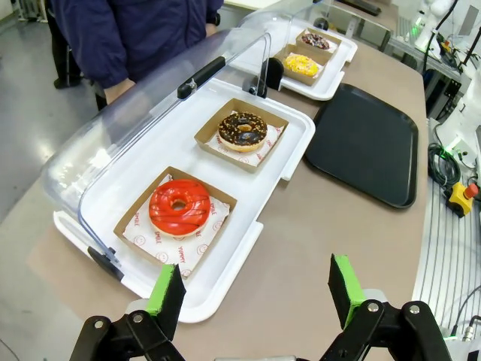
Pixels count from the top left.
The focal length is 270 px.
Could you tell me the width of the donut at (179, 204)? In inches, please.
Answer: Around 3.6 inches
Which one's nearer, the black tray at (363, 144) or the donut at (179, 204)?
Answer: The donut
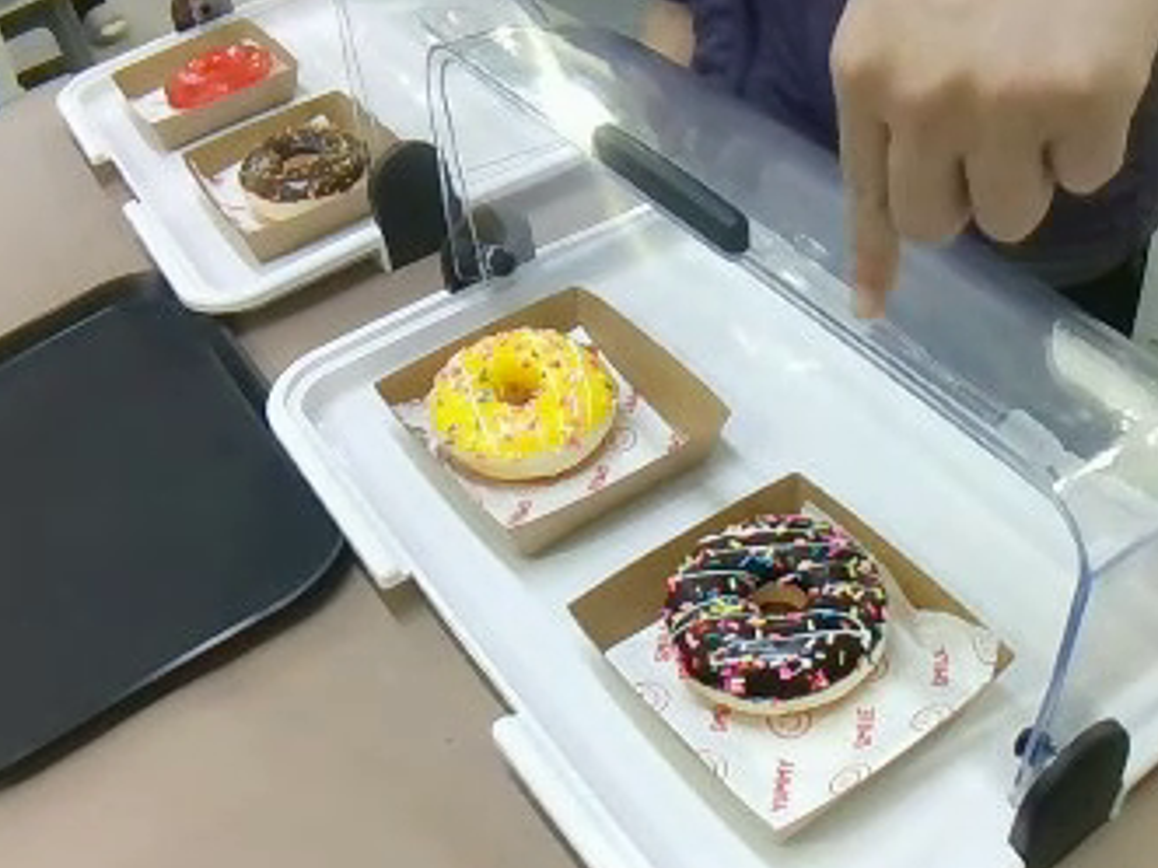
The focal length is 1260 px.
Which one's nearer, the donut at (774, 610) or the black tray at (82, 523)?
Answer: The donut
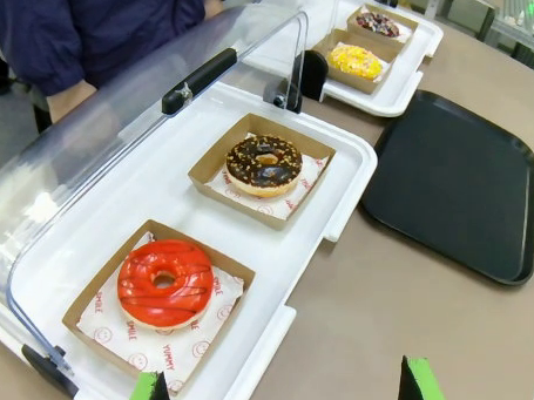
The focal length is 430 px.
Which one's nearer, the donut at (164, 279) or the cardboard holder at (251, 123)?
Answer: The donut
